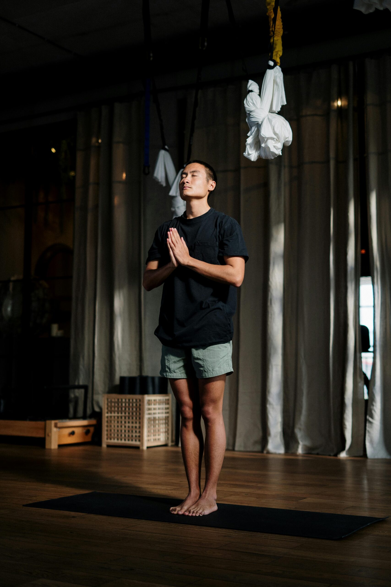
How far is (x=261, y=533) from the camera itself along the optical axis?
1873 millimetres

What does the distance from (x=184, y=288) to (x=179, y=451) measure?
2.38 m

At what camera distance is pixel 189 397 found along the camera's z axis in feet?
7.34

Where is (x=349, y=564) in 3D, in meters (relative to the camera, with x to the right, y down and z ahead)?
(0.39, 0.68, 1.55)

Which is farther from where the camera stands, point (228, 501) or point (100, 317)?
point (100, 317)

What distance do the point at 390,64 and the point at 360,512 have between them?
10.3 feet

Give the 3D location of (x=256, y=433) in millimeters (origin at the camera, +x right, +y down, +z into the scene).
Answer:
(429, 992, 4355)

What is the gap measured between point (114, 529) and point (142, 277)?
3257 mm

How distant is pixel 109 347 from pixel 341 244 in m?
2.05

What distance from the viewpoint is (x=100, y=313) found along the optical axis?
5.10 m

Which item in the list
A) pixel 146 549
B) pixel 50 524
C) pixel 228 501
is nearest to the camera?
pixel 146 549

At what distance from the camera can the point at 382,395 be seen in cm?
398

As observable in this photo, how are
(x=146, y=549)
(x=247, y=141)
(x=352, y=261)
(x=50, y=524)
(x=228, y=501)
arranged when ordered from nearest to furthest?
(x=146, y=549) < (x=50, y=524) < (x=228, y=501) < (x=247, y=141) < (x=352, y=261)

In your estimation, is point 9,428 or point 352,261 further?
point 9,428

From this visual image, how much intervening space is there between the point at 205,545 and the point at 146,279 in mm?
995

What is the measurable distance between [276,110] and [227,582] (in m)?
2.12

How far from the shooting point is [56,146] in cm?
588

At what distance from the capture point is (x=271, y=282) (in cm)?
432

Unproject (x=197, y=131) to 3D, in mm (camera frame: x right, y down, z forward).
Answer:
(14, -1270, 4836)

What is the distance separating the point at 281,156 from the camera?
14.5 feet

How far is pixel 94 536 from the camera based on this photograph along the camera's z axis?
1.84 metres

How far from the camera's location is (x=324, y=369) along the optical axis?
13.7 ft

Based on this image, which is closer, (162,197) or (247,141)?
(247,141)
